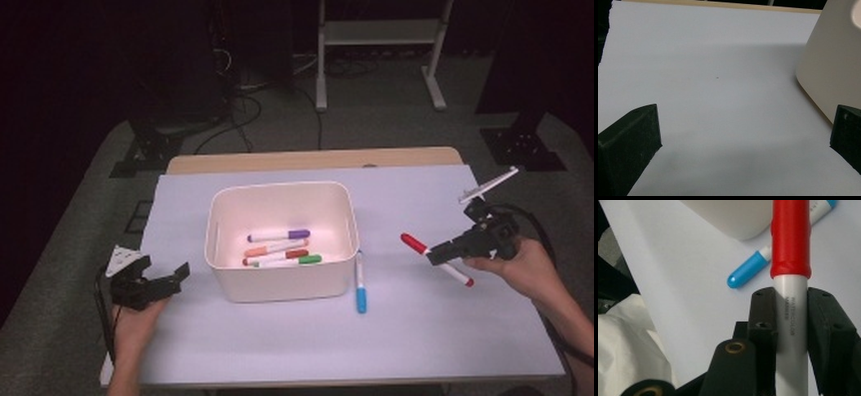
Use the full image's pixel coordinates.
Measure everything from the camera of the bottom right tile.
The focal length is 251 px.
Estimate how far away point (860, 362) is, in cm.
6.6
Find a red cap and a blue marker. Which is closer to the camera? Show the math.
Red cap: at (790, 225), depth ≈ 10.4 cm
Blue marker: at (752, 269), depth ≈ 25.1 cm
Compare the depths: 10.4 < 25.1
Closer to the camera: red cap
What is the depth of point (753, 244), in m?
0.276
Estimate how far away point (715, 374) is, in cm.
6.1
